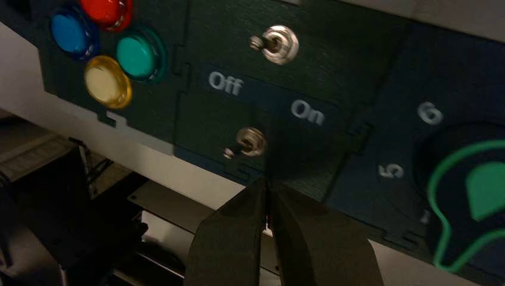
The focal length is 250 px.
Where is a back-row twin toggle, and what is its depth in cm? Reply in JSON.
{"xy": [277, 43], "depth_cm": 11.8}
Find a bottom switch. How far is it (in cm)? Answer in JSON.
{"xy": [249, 143], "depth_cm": 14.5}
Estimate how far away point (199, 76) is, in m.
0.139
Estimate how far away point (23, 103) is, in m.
0.322
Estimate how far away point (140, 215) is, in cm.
44.4
